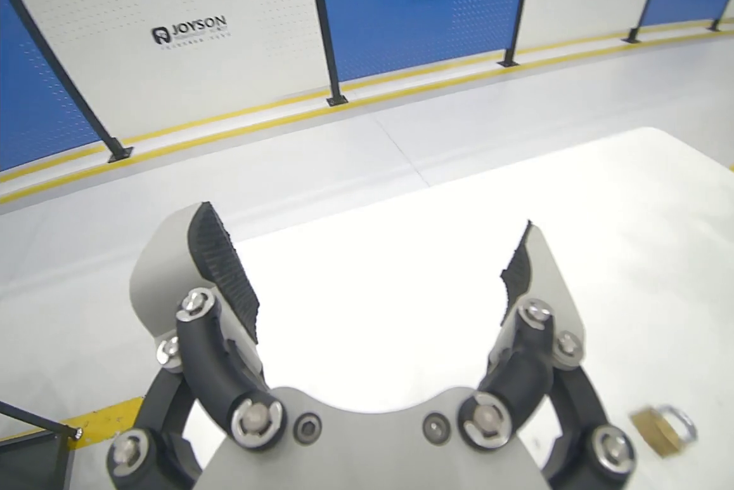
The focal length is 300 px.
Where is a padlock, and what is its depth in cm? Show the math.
Position in the image: (656, 429)
Endpoints: (652, 407), (682, 451)
Apparent span = √((682 - 652)² + (451 - 407)²) = 53 px
Physical span ≈ 4.3 cm
Distance from the camera = focal length · physical span / apparent span = 300 · 4.3 / 53 = 24.3 cm
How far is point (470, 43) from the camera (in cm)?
221.0
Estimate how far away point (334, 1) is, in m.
1.74
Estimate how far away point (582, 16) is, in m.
2.40
